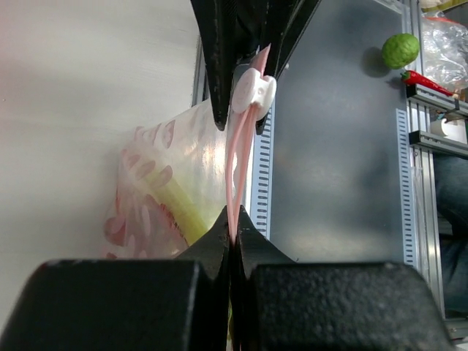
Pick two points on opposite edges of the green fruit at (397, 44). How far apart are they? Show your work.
Real size ≈ 7.2 cm
Edges: (393, 35), (407, 63)
Apparent size = √((407 − 393)² + (63 − 35)²) = 31 px
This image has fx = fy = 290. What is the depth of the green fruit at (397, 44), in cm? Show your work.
Distance = focal length × real size / apparent size = 290 × 7.2 / 31 = 67.4 cm
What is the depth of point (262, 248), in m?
0.09
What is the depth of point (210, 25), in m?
0.11
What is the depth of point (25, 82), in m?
0.38
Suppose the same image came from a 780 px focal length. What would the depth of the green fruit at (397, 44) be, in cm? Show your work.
Distance = focal length × real size / apparent size = 780 × 7.2 / 31 = 181.2 cm
